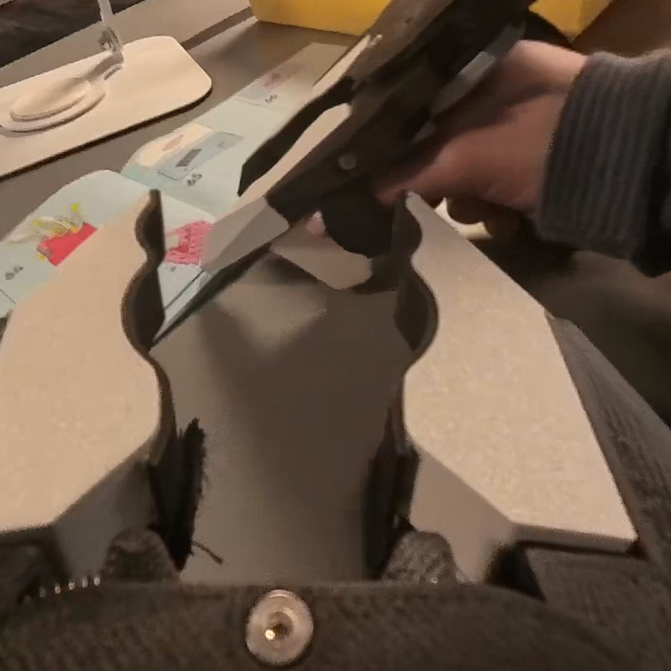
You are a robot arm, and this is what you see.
From the viewpoint of this photo, pixel <130, 458> is 70 mm away.
In camera coordinates, pixel <39, 496> has a depth of 66 mm.
Between pixel <320, 402> and pixel <656, 11>, the one closer to the camera is pixel <320, 402>.
As for pixel <163, 139> and pixel <174, 533>, the farther away is pixel <163, 139>.
The depth at pixel <48, 194> is 316 mm.
